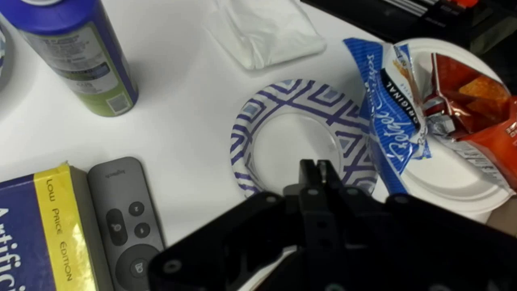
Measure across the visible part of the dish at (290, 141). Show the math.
Actual size ≈ 14.0 cm
Edges: (231, 139), (362, 134)
Apparent size = √((362 - 231)² + (139 - 134)²) = 131 px
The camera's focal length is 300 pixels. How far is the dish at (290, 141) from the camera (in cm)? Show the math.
Distance from the camera = focal length × actual size / apparent size = 300 × 14.0 / 131 = 32.1 cm
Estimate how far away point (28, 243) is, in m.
0.210
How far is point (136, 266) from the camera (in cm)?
25.1
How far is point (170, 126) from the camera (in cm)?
29.5
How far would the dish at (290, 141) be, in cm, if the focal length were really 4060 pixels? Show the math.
Distance from the camera = focal length × actual size / apparent size = 4060 × 14.0 / 131 = 433.9 cm
